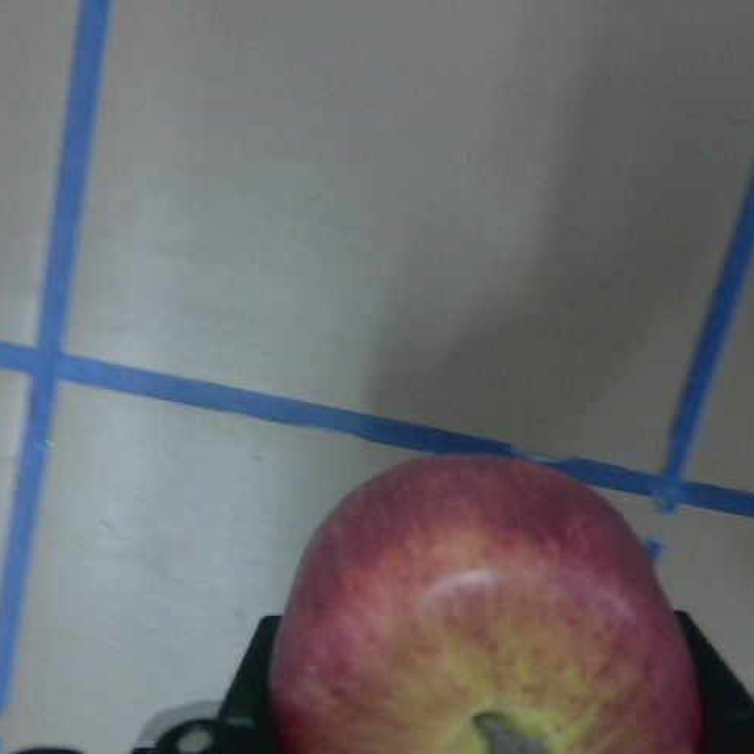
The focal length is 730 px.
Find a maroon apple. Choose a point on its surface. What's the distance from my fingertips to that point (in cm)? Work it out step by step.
Where the fingertips would meet: pixel (470, 640), depth ≈ 16.0 cm
Maroon apple: pixel (478, 608), depth ≈ 13.2 cm
Forward = object depth − fingertip depth = 13.2 − 16.0 = -2.8 cm
Right of the fingertips ≈ -0.1 cm
Down from the fingertips ≈ -1.6 cm
Total distance = √(forward² + right² + down²) = √((-2.8)² + (-0.1)² + (-1.6)²) = 3.2 cm
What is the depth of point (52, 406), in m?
0.27
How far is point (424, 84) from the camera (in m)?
0.25
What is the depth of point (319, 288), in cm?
26.3
